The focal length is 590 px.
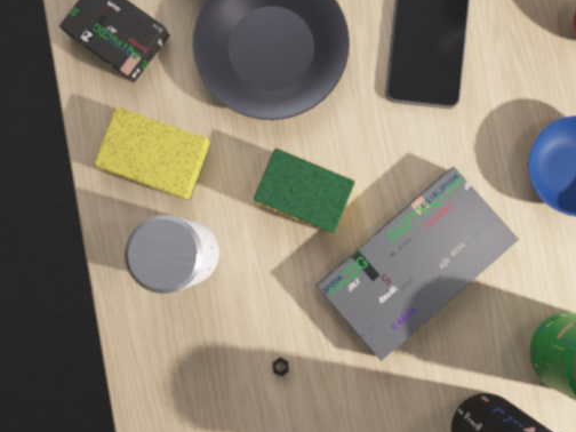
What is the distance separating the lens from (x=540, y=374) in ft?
1.938

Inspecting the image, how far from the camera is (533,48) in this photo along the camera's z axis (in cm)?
62.7

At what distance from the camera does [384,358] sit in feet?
1.919

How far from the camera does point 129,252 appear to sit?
0.494 meters

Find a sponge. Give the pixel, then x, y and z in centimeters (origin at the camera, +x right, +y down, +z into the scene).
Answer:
[152,153], at (-13.7, -6.3, 59.6)

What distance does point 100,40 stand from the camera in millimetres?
599

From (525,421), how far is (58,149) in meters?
1.367

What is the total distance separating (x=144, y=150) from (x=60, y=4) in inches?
7.55

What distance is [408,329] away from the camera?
586mm

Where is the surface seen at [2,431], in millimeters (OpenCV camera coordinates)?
(-728, 550, 1515)

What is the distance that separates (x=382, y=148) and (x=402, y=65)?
8.8 cm

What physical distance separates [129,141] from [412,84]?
296mm

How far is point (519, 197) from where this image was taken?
0.619 meters

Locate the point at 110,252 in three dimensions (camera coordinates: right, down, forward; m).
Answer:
(-0.185, 0.037, 0.616)

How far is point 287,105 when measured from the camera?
60.9 centimetres

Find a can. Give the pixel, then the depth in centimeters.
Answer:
(170,254), 49.4 centimeters
